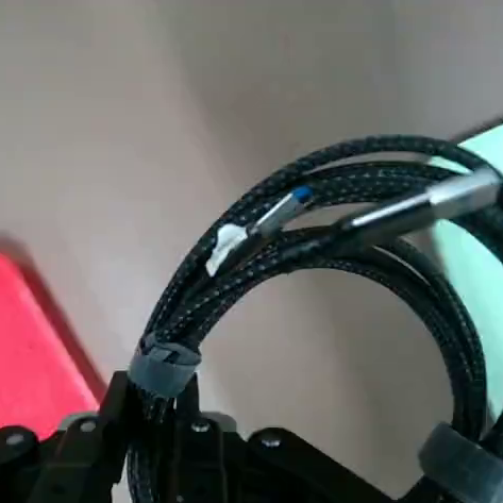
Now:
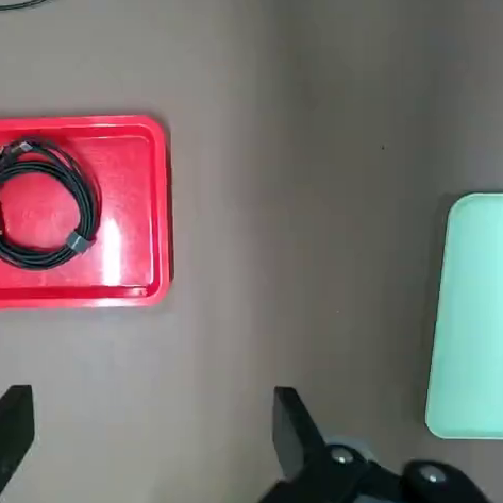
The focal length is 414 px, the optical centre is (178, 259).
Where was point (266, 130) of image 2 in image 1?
[141, 184]
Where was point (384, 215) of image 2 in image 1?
hidden
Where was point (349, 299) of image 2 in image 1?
[343, 339]
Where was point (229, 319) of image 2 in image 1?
hidden
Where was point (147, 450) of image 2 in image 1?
out of view
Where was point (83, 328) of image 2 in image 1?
hidden
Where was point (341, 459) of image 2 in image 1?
on the gripper
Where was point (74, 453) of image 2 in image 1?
out of view
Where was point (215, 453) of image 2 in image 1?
out of view
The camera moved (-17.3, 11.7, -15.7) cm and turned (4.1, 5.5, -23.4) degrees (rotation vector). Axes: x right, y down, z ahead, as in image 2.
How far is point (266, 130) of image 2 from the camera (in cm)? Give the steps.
Match in image 1: (141, 184)
Lens distortion: small
Corrected for the turn = (141, 184) rotated by (-4.1, -5.5, 23.4) degrees = (129, 196)
Disparity in x = 129 - 266 = -137 px
Pixels from centre = 129 - 178 = -49 px
Depth = (focal length × move right - pixels from centre × move ahead) / disparity = (414 × (-17.3) - (-49) × (-15.7)) / (-137) = (-7162.2 - 769.3) / (-137) = -7931.5 / (-137) = 57.9 cm
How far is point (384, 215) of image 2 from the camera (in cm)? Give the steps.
Match in image 1: hidden, so can't triangulate
Depth ≈ 59.2 cm
